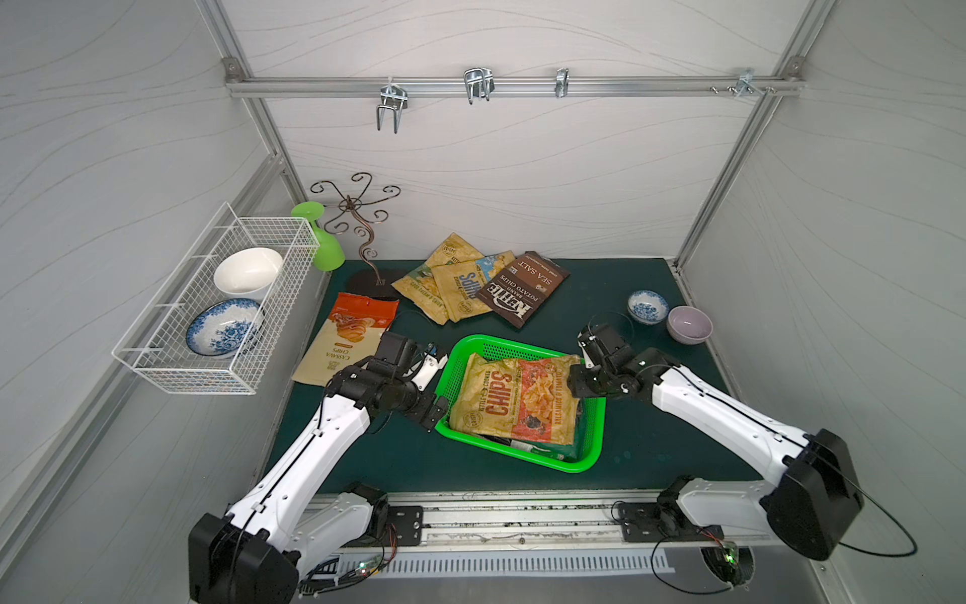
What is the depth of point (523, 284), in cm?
115.5
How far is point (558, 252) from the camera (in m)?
1.252
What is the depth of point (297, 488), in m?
0.429
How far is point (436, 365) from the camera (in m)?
0.728
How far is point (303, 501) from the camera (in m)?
0.441
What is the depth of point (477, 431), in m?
0.828
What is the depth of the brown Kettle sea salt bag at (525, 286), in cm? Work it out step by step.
Edges: (502, 267), (548, 305)
Real size ≈ 19.3 cm
Size in pixels = √((548 − 502)² + (305 − 267)²) = 60 px
Focal length ≈ 370 px
Distance from the camera = focal length × real size / size in pixels = 370 × 19.3 / 60 = 119.0 cm
